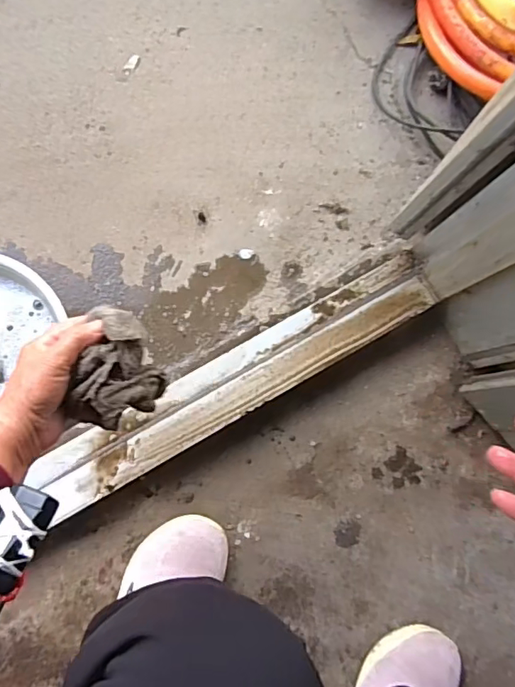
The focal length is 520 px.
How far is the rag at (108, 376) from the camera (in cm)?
45.1
